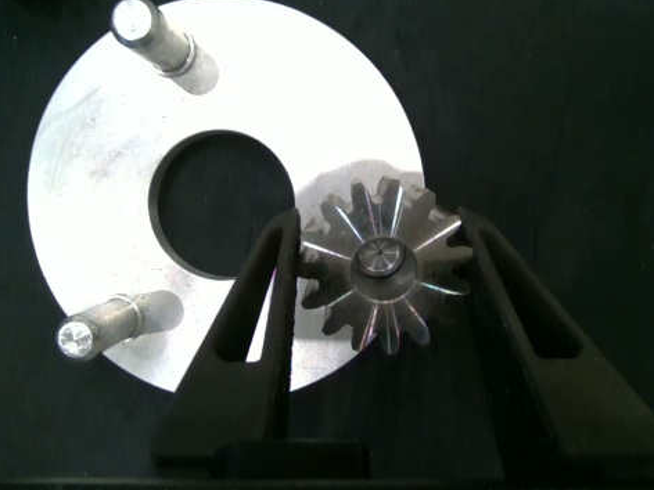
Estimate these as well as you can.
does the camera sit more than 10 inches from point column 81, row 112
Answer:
no
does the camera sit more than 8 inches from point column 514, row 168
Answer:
no
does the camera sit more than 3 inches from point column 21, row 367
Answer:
yes
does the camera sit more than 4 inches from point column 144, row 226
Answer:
yes
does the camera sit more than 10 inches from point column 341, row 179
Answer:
no
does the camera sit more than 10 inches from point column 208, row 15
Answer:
no
